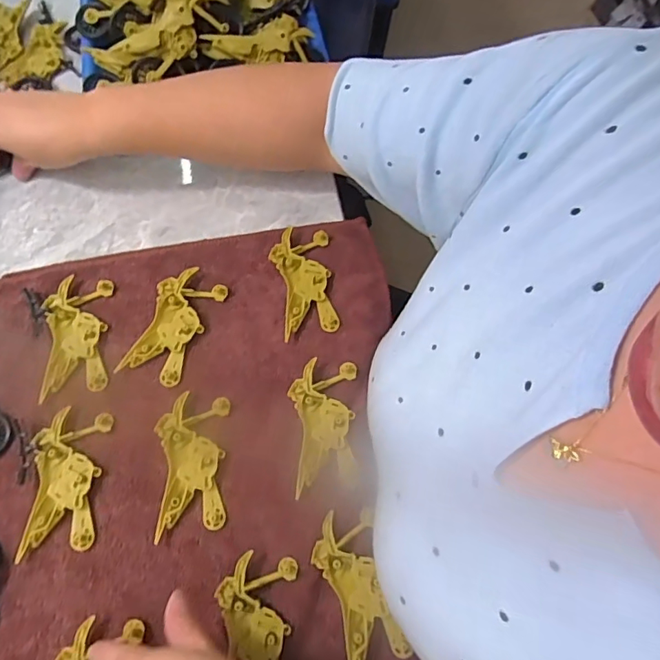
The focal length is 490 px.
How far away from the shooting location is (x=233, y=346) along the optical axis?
0.42 metres

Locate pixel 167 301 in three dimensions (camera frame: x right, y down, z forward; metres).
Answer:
(-0.140, -0.025, 0.424)

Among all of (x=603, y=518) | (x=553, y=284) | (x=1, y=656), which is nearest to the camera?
(x=603, y=518)

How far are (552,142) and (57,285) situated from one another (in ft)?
1.31

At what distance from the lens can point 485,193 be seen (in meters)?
0.29

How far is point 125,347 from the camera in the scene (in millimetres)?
413

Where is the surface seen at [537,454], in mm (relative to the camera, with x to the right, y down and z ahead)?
(97, 58, 228)

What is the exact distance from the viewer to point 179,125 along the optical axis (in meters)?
0.41

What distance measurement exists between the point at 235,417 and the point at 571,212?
0.28 meters

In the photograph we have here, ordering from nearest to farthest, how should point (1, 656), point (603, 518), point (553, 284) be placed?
point (603, 518) < point (553, 284) < point (1, 656)

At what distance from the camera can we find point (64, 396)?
1.285ft

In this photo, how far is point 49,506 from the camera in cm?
36.0

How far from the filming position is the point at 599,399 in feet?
0.69

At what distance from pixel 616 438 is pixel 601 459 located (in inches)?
0.45

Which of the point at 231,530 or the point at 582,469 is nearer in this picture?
the point at 582,469

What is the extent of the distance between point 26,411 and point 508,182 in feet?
1.26

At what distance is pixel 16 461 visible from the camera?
0.37 metres

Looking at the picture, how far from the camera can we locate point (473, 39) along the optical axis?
6.085ft

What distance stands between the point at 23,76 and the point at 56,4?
0.13m

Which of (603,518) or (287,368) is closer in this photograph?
(603,518)

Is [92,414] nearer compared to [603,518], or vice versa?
[603,518]

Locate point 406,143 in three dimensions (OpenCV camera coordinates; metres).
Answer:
(0.054, -0.132, 0.346)

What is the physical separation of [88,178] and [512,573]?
1.600 feet
